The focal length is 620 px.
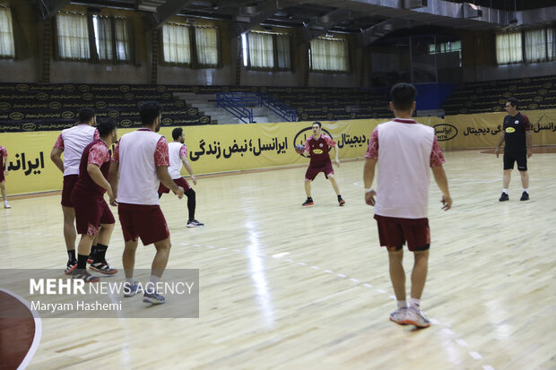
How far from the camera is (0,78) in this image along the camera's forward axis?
23.0 m

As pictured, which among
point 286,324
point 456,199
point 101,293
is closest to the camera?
point 286,324

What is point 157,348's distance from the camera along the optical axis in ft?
13.6

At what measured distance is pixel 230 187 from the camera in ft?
55.4

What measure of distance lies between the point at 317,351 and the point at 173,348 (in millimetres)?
975

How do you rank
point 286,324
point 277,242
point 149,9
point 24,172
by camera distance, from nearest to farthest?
point 286,324
point 277,242
point 24,172
point 149,9

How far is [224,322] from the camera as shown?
4637 millimetres

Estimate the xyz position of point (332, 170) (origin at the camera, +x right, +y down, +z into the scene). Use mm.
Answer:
(1076, -285, 12242)

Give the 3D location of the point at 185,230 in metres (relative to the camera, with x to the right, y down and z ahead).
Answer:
(-1.44, 0.71, 9.59)

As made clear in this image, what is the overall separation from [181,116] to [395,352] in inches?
869

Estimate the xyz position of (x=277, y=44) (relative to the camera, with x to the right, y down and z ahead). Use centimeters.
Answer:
(-2, -741, 3250)

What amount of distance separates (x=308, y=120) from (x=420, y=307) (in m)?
25.3

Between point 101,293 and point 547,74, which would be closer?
point 101,293

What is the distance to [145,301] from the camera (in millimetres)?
5199

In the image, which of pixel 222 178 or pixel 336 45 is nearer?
pixel 222 178

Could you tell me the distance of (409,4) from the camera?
27.0m

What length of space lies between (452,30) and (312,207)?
97.2 feet

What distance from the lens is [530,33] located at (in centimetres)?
3578

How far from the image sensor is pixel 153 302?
5195 mm

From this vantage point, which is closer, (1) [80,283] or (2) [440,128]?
(1) [80,283]

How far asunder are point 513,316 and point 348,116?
27916mm

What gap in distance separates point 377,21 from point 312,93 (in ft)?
19.3

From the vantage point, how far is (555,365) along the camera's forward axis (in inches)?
136
